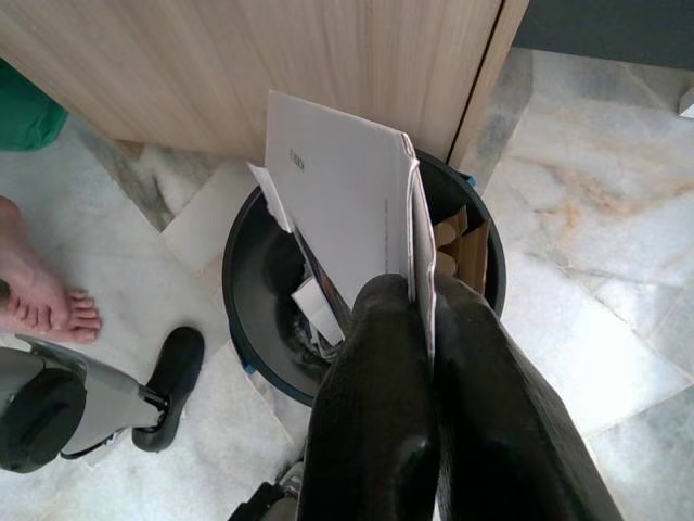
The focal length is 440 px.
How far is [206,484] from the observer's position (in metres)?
0.680

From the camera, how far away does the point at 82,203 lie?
2.568 feet

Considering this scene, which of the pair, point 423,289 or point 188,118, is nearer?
point 423,289

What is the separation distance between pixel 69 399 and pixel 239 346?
0.151m

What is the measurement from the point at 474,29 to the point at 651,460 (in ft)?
2.215

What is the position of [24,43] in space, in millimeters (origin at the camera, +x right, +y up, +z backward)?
(-365, 242, -509)

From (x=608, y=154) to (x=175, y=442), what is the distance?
2.776ft

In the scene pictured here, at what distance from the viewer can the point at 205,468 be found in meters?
0.684

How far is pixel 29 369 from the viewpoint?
1.208 feet

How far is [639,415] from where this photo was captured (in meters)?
0.670

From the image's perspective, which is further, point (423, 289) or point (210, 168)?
point (210, 168)

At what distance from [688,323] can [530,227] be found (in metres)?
0.280

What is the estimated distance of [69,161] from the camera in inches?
31.47

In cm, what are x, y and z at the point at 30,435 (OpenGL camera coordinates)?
(-25.1, -14.4, -35.6)

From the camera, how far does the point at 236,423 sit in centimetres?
69.3

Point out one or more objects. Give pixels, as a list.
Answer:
- bin [251,292]

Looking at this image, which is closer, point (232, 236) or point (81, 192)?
point (232, 236)

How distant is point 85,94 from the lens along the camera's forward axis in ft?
1.994
